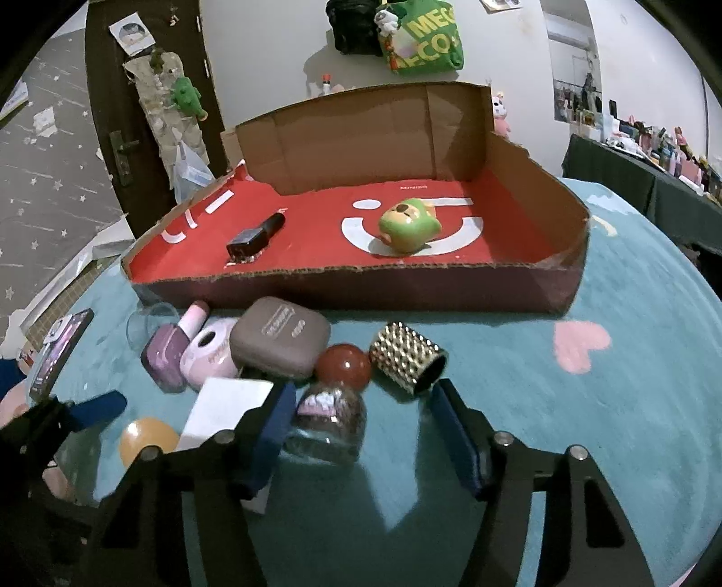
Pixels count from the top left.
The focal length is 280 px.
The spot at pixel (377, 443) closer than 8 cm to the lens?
No.

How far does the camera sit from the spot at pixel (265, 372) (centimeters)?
13.6

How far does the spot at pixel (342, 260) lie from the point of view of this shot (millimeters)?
216

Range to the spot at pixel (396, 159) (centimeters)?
32.5

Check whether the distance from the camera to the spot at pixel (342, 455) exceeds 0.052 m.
Yes.

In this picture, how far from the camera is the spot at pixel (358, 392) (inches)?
4.8

